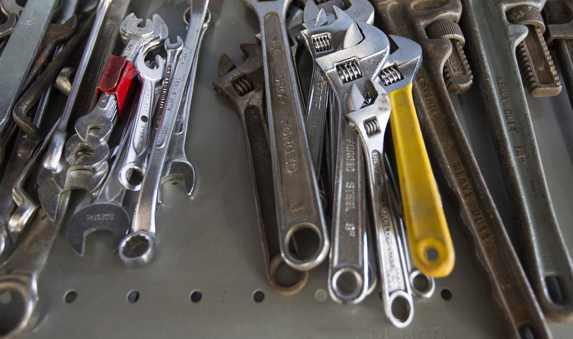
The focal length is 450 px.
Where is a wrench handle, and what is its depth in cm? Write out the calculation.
Location: (290, 147)
Edge pixels: (272, 12), (309, 269)
Span in pixels = sqrt((309 - 272)^2 + (269 - 12)^2) = 260 px
Actual span ≈ 17.7 cm
Distance = focal length * actual span / span in pixels = 450 * 17.7 / 260 = 30.6 cm
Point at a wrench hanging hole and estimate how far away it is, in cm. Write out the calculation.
Location: (305, 242)
Edge pixels: (294, 259), (313, 227)
Span in pixels = sqrt((313 - 294)^2 + (259 - 227)^2) = 37 px
Actual span ≈ 2.5 cm
Distance = focal length * actual span / span in pixels = 450 * 2.5 / 37 = 30.4 cm
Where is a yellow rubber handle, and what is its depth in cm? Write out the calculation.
Location: (419, 190)
Edge pixels: (397, 90), (438, 275)
Span in pixels = sqrt((438 - 397)^2 + (275 - 90)^2) = 189 px
Actual span ≈ 11.7 cm
Distance = focal length * actual span / span in pixels = 450 * 11.7 / 189 = 27.9 cm
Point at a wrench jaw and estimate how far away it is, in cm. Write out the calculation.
Location: (97, 224)
Edge pixels: (67, 233), (128, 215)
Span in pixels = sqrt((128 - 67)^2 + (233 - 215)^2) = 64 px
Actual span ≈ 4.4 cm
Distance = focal length * actual span / span in pixels = 450 * 4.4 / 64 = 30.9 cm
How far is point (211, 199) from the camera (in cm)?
33.3
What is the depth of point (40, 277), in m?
0.303
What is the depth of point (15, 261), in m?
0.299
